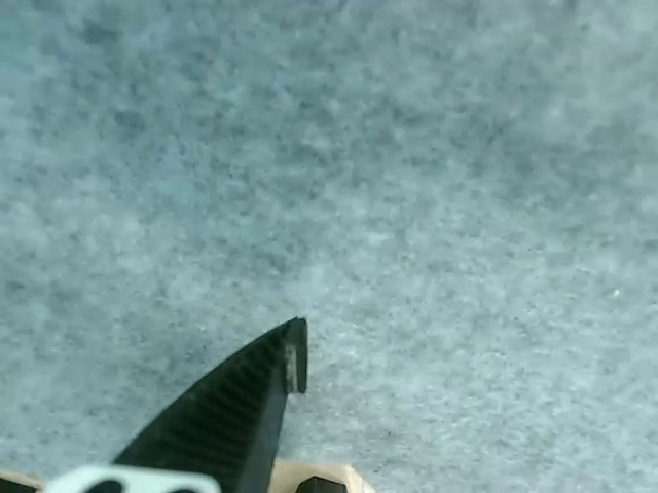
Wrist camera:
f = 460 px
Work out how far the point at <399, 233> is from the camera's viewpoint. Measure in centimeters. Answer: 12.6 cm
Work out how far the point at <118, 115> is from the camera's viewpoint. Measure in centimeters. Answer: 11.4 cm
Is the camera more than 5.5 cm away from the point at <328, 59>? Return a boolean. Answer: true
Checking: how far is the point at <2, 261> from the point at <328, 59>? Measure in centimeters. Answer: 10.9 cm
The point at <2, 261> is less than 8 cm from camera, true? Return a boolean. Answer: false
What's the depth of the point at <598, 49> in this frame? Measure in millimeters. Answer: 104 mm
